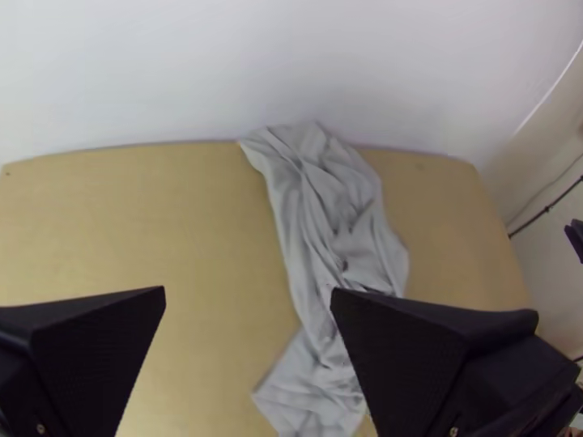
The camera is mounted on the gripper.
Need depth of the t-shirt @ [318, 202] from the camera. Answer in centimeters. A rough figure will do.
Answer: 44cm.
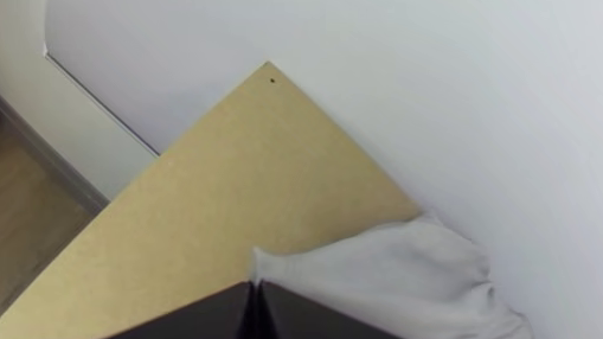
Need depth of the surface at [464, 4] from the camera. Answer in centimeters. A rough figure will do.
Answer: 40cm.
